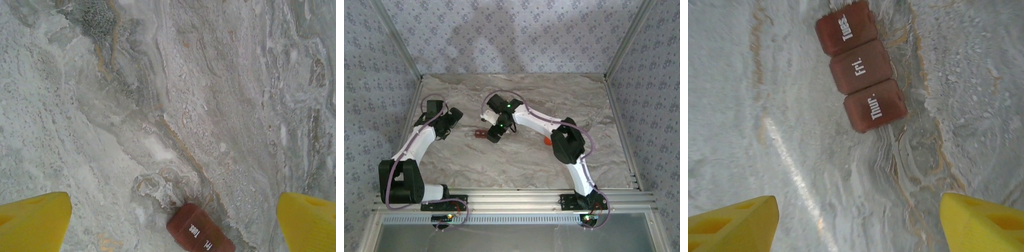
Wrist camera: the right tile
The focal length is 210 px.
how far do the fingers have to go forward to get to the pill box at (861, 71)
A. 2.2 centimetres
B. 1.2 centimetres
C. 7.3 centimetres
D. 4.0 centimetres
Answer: C. 7.3 centimetres
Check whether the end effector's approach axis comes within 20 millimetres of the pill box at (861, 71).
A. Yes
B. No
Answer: B. No
